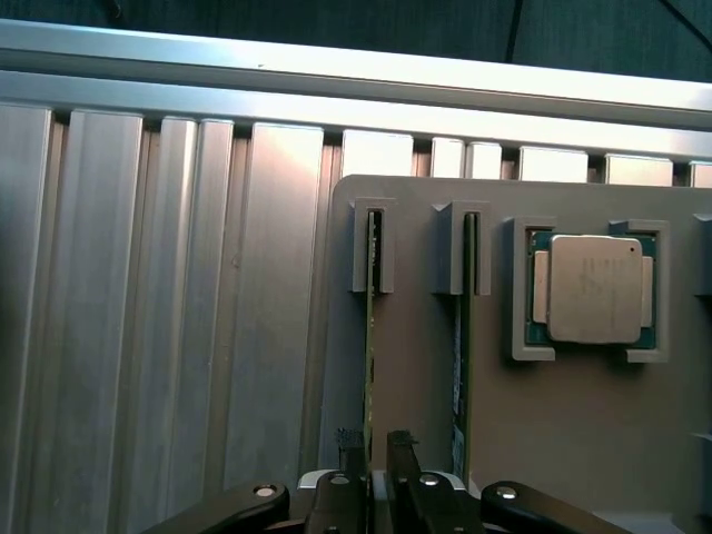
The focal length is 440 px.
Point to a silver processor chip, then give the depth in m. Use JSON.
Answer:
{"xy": [590, 288], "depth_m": 0.173}

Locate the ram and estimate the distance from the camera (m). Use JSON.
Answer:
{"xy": [369, 333], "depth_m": 0.158}

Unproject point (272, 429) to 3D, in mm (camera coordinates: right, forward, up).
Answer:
(-36, 188, -68)

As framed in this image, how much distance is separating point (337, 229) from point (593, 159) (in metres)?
0.122

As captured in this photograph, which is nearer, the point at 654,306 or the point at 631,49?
the point at 654,306

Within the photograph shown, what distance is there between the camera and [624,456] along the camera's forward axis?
0.609 ft

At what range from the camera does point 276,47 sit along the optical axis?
19.5 centimetres

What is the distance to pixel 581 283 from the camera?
0.173 metres

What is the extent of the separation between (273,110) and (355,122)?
37 mm

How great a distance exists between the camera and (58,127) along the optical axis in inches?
7.54

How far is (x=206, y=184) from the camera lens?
0.628 ft

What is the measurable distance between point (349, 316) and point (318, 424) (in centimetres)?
4.9

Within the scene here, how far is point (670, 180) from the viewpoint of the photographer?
19.8 cm

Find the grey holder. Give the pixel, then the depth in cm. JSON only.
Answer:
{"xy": [556, 445], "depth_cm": 18.4}

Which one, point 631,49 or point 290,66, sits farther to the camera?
point 631,49

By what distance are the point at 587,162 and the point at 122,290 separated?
0.216 m

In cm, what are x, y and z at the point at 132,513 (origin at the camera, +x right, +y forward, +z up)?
(-9.5, 18.5, -10.3)

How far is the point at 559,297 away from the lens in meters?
0.172

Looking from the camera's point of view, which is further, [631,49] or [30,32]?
[631,49]

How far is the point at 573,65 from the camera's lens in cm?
108.9
